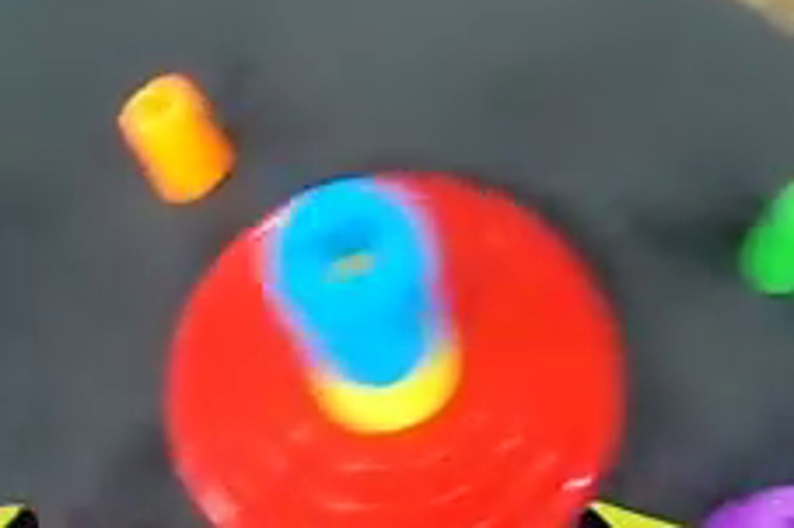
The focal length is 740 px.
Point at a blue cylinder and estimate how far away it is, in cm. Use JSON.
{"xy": [348, 250], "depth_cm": 18.9}
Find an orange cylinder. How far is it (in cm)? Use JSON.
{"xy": [176, 141], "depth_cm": 31.3}
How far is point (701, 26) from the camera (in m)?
0.338
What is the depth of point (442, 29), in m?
0.363
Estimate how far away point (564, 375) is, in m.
0.256
